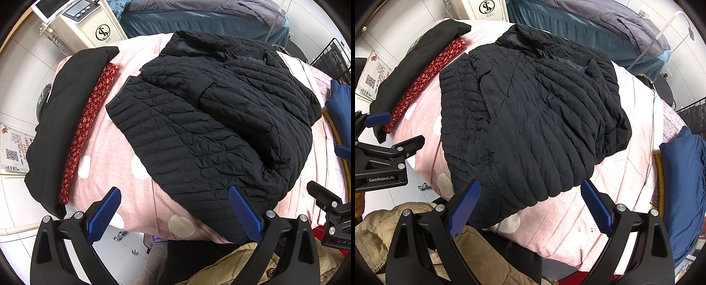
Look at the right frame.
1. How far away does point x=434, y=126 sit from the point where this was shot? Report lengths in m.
About 0.346 m.
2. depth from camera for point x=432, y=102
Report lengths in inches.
Roughly 13.9 in.
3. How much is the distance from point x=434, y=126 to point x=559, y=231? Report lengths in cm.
Around 47.0 cm.
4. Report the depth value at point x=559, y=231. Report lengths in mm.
Approximately 291 mm.
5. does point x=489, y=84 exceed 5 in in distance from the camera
Yes
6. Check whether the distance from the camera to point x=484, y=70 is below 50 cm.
Yes
